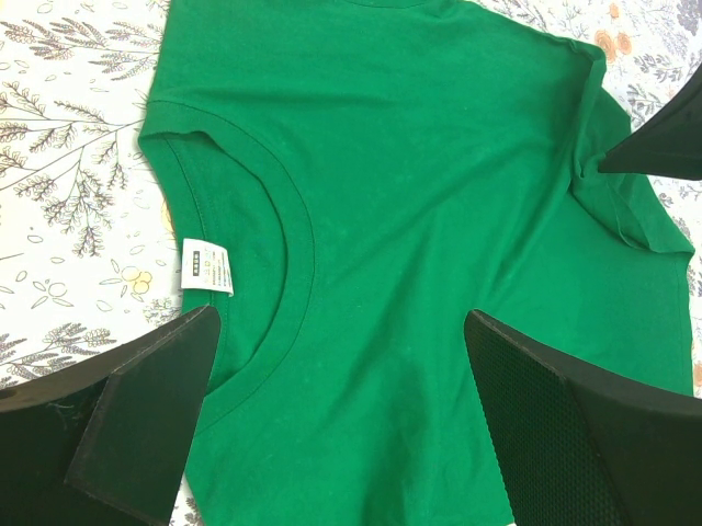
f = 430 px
### depth from camera for the point at (601, 230)
1) 68.8 cm
2) 44.1 cm
2

### depth of the point at (497, 36)
1) 123.9 cm
2) 39.6 cm
3) 84.7 cm
4) 57.9 cm
2

### how far between the point at (633, 359) and the point at (497, 36)
1) 19.2 cm
2) 35.5 cm
3) 10.4 cm
4) 5.6 cm
2

### Checking: how far is the point at (30, 59) from the point at (384, 505)?
1) 50.0 cm
2) 34.0 cm
2

### Compute the depth of the point at (30, 59) in camera coordinates.
1) 42.0 cm
2) 23.3 cm
2

### Can you measure the point at (440, 183) to the point at (103, 279)?
1) 84.3 cm
2) 46.0 cm
3) 154.6 cm
4) 25.1 cm
4

### distance from camera to the point at (633, 359)?
1) 171.2 cm
2) 87.4 cm
3) 44.6 cm
3

